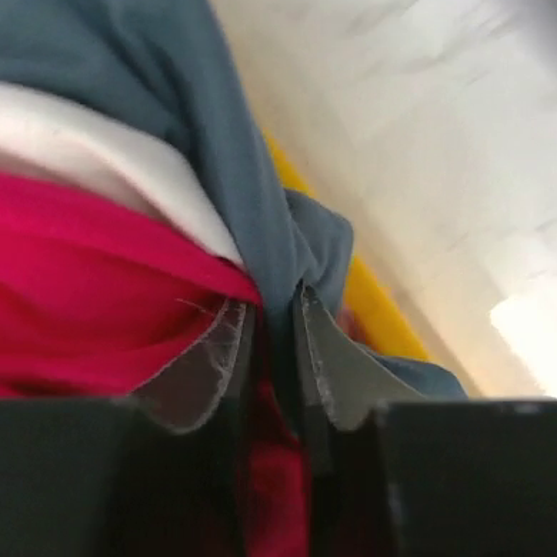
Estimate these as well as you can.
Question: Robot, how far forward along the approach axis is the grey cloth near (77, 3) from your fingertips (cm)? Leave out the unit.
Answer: 7.0

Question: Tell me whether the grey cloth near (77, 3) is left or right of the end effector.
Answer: left

